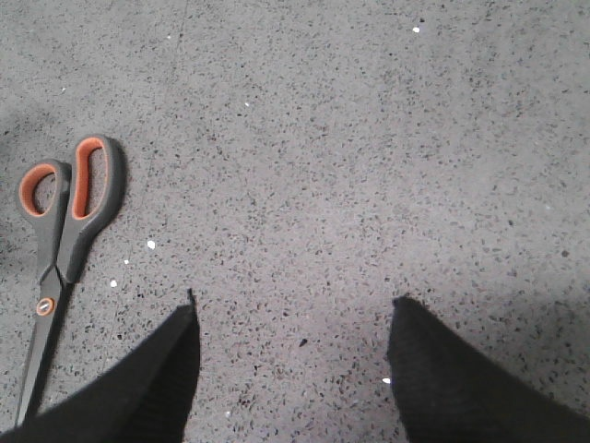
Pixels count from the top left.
(1) Between the spot at column 93, row 131 and the spot at column 303, row 357, which is further from where the shot was taken? Format: JSON
Solution: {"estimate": "spot at column 93, row 131"}
(2) How far does the spot at column 171, row 261 lie from the point of view of this shot (cm)? Format: JSON
Solution: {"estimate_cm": 26.8}
(3) Depth of the spot at column 434, row 124 from the viewer (cm)? Format: JSON
Solution: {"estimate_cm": 26.3}
